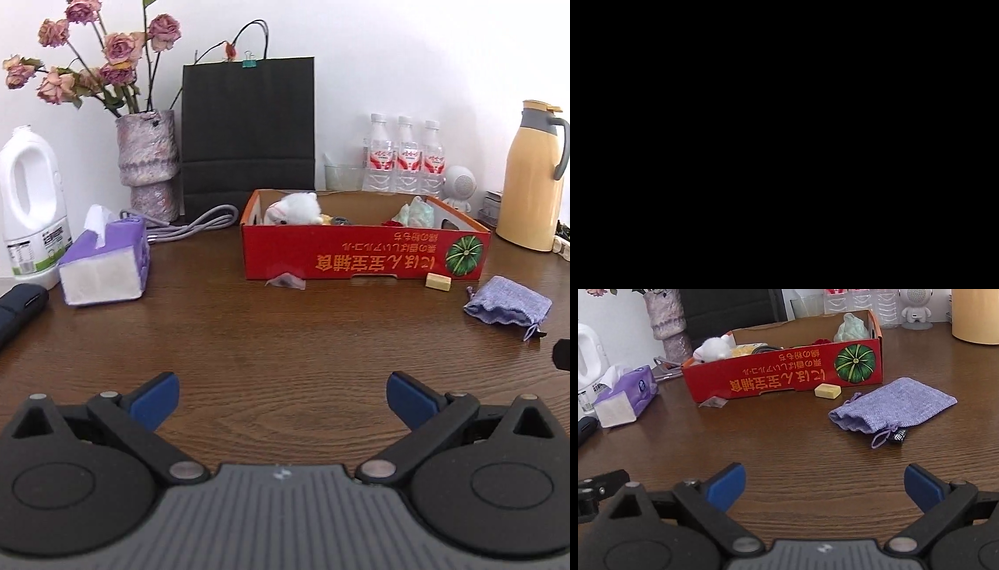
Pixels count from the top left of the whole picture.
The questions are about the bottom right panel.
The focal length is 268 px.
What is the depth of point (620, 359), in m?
0.800
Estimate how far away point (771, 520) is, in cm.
20.3
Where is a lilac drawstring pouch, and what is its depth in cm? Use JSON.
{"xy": [891, 404], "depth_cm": 31.7}
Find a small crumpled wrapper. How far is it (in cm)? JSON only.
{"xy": [713, 402], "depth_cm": 40.9}
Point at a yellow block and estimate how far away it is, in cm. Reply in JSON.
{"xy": [828, 390], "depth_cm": 36.7}
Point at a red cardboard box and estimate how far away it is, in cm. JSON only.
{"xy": [786, 374], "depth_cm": 38.7}
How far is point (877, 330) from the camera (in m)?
0.384
